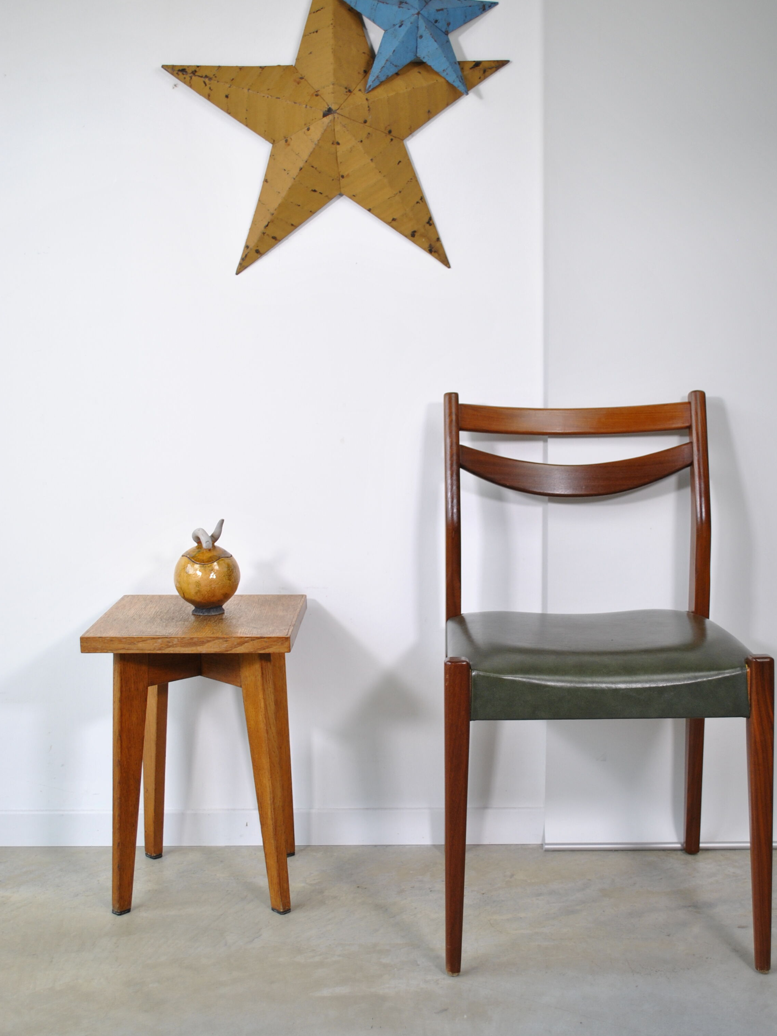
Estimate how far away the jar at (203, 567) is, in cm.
221.6
